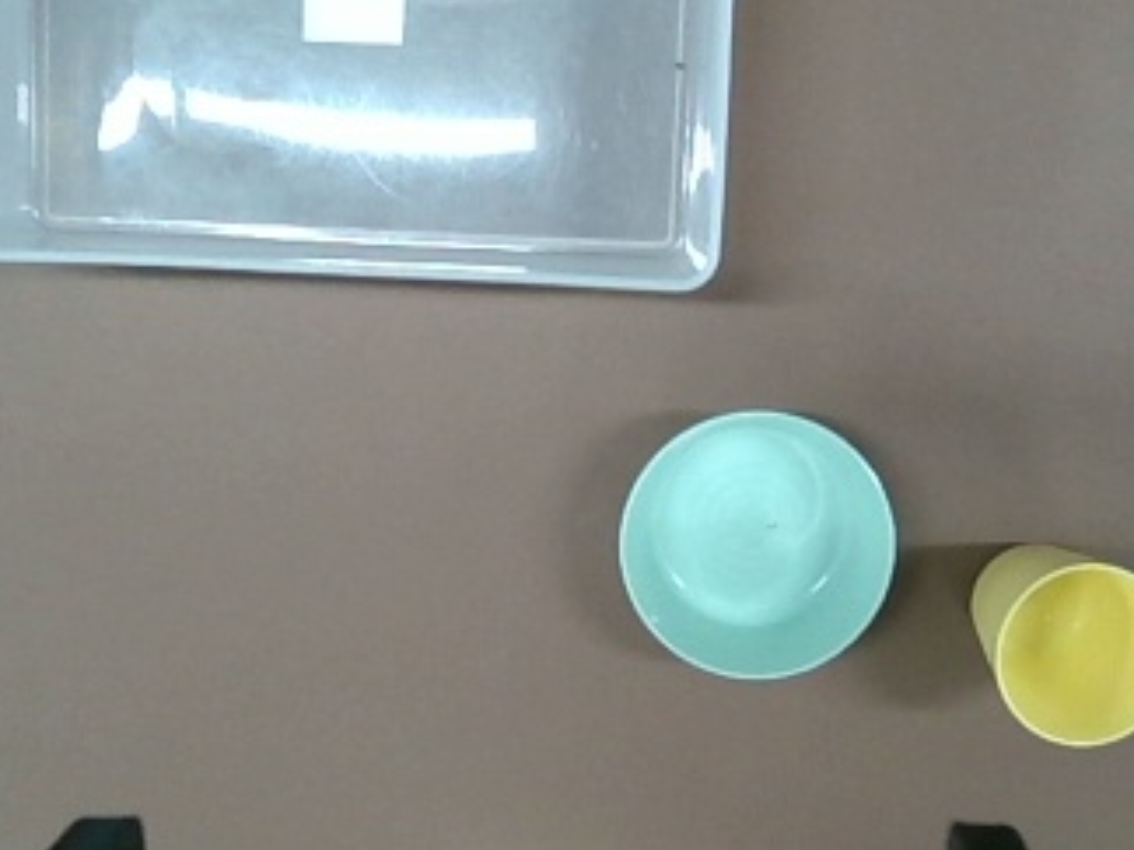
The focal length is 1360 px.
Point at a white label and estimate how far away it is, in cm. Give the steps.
Pixel: (351, 1)
Edge pixels: (306, 1), (404, 1)
Apparent span = 404 - 306 = 98 px
True span ≈ 4.4 cm
Depth = focal length · true span / apparent span = 1360 · 4.4 / 98 = 61.1 cm
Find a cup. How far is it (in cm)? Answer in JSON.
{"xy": [1076, 631], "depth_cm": 60.9}
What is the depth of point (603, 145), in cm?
61.4
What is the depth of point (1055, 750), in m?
0.646
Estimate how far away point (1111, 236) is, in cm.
61.7
